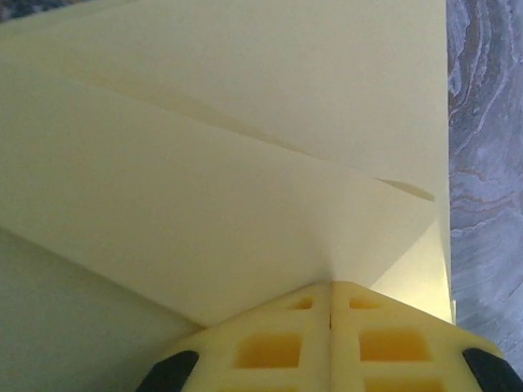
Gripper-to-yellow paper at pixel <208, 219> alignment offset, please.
Left 0.019 meters, then up 0.032 meters
